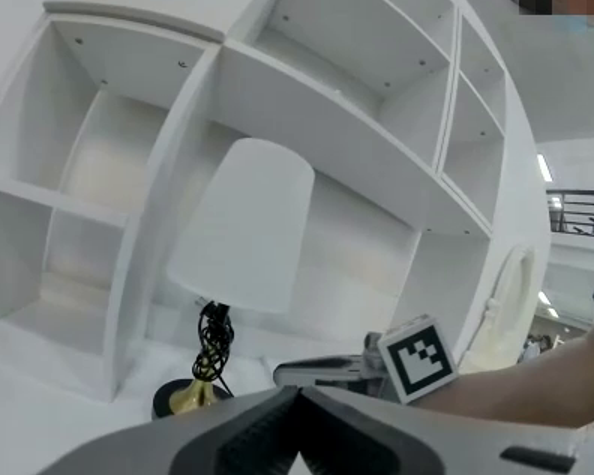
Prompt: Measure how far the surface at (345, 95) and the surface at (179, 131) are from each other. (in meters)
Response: 0.504m.

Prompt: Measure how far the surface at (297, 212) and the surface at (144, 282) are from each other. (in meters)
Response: 0.279m.

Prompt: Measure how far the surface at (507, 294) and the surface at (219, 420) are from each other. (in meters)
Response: 1.486m.

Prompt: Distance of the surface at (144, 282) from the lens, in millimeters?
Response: 327mm.

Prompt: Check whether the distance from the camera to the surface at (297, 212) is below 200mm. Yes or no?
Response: No.

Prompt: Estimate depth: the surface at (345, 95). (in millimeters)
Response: 592mm.

